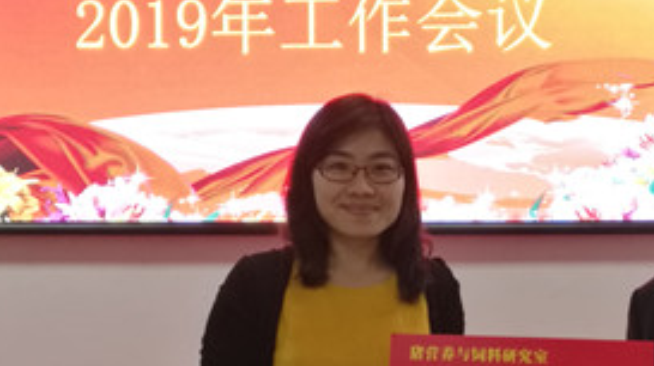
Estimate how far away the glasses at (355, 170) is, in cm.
175.6
